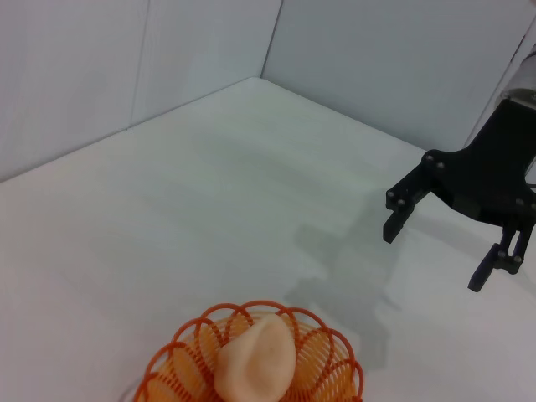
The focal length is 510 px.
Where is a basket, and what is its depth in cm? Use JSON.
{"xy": [327, 368], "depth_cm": 36.8}
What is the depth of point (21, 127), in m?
0.48
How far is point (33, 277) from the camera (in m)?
0.41
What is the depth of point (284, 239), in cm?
54.1
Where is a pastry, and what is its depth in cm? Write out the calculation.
Location: (255, 358)
Edge pixels: (217, 357), (296, 357)
Apparent span = 296 - 217 = 79 px
Actual span ≈ 5.3 cm
Depth = focal length * actual span / apparent span = 510 * 5.3 / 79 = 34.2 cm
